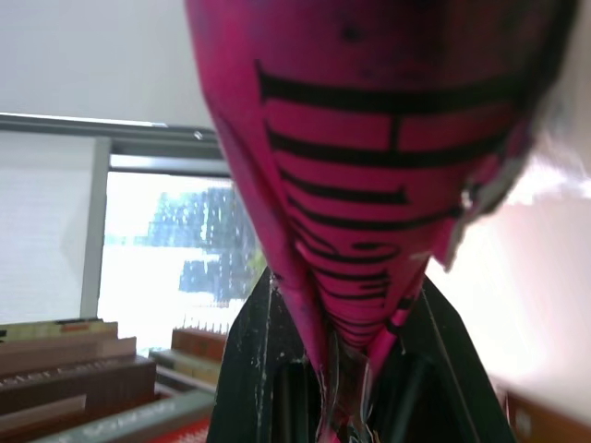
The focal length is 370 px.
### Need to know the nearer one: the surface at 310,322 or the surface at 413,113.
The surface at 310,322 and the surface at 413,113 differ in depth, and the closer of them is the surface at 413,113.

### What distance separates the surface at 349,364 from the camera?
The image puts the surface at 349,364 at a depth of 6.6 cm.

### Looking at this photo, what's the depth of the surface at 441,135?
The camera depth at the surface at 441,135 is 3.8 cm.

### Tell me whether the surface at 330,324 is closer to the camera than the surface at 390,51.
No.

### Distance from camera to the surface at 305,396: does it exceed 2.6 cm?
Yes.

